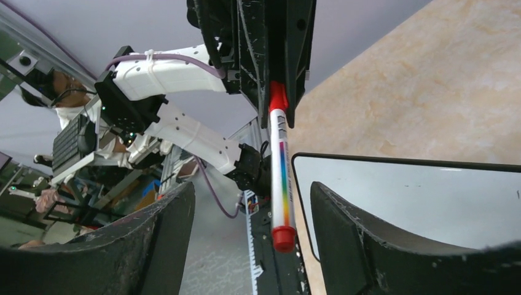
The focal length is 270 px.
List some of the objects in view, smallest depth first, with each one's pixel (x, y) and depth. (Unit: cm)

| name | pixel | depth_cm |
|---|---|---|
| whiteboard | [475, 206] | 25.6 |
| black keyboard | [66, 152] | 83.3 |

